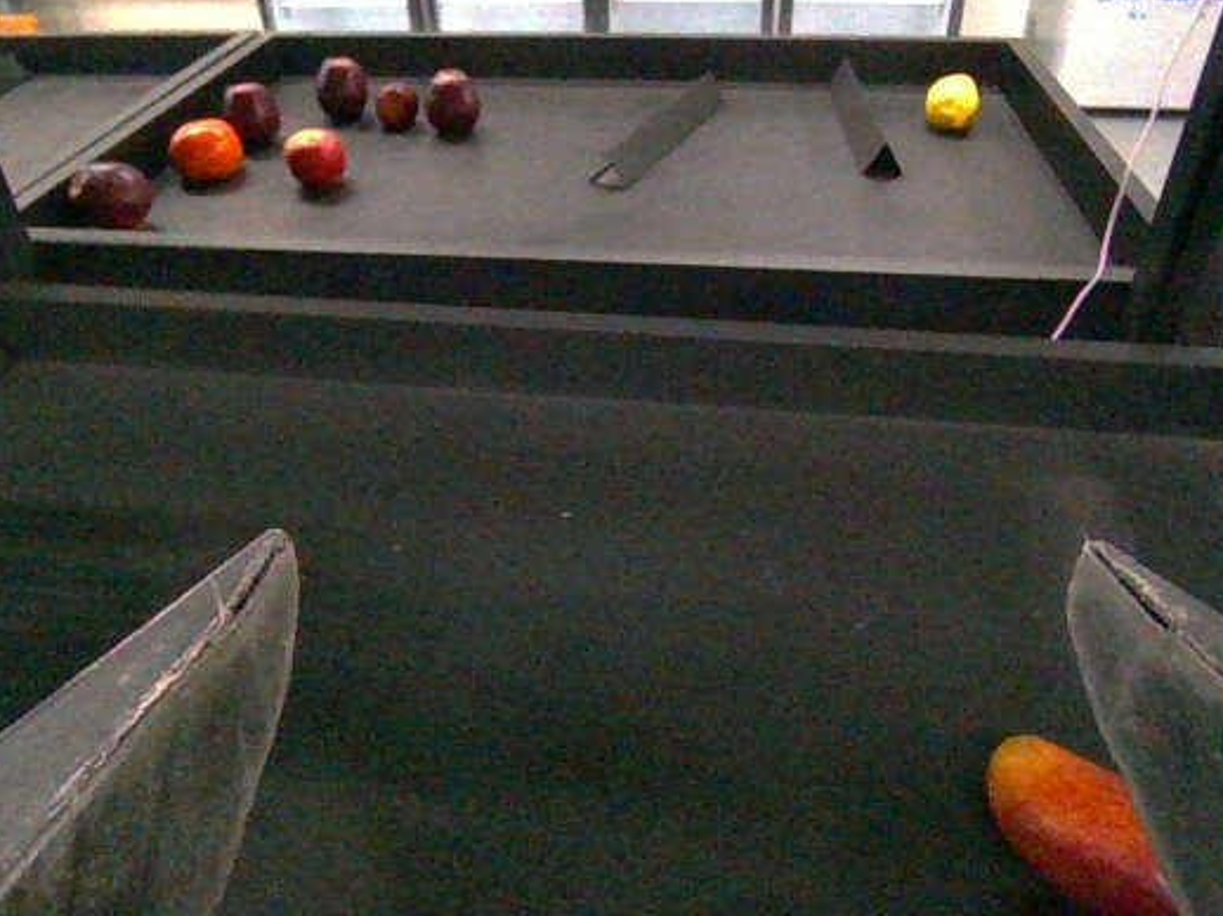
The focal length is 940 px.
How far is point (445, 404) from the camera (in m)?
0.810
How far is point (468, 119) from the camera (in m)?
1.320
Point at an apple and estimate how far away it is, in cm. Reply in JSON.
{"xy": [317, 159], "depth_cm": 116.1}
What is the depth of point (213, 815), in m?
0.082
